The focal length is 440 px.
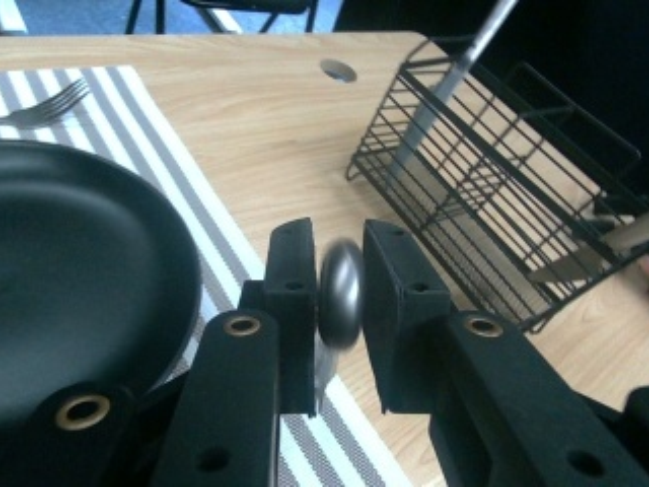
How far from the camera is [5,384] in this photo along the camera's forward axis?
8.23 inches

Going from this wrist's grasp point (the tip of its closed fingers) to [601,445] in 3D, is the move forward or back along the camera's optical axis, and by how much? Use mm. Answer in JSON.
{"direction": "back", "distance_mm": 64}

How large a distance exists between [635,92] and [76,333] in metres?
1.460

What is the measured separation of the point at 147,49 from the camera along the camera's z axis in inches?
17.40

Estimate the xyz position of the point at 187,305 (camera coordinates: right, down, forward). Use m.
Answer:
(-0.080, 0.036, 0.252)

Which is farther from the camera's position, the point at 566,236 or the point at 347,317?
the point at 566,236

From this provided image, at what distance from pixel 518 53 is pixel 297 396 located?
1.648 metres

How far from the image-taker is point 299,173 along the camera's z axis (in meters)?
0.404

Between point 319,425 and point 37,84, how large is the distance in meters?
0.356

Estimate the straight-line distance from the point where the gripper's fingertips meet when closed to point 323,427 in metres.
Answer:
0.184

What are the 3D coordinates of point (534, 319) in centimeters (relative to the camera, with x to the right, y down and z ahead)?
(15.3, 5.6, 33.2)

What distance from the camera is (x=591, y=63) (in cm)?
130.1

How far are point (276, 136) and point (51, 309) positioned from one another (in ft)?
0.847

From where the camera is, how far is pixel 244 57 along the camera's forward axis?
496 millimetres

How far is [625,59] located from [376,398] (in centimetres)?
135.8

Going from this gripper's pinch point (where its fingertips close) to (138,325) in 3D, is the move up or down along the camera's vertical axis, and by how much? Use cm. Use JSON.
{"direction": "down", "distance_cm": 4.0}

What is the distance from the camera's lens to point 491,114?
2.055ft

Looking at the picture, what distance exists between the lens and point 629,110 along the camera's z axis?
124.7 centimetres

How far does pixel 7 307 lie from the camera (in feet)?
0.760

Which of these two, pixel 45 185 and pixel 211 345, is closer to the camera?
pixel 211 345

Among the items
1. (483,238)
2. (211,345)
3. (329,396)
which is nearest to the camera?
(211,345)

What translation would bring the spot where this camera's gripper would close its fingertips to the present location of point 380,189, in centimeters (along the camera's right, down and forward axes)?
(4.8, -5.7, 29.7)

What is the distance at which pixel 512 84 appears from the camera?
150.3 centimetres

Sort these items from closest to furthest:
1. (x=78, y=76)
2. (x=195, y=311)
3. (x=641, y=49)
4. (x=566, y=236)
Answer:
(x=195, y=311), (x=78, y=76), (x=566, y=236), (x=641, y=49)

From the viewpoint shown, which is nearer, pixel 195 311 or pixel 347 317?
pixel 347 317

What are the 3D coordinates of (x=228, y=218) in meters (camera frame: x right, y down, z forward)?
(-0.076, -0.020, 0.340)

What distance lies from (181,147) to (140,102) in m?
0.066
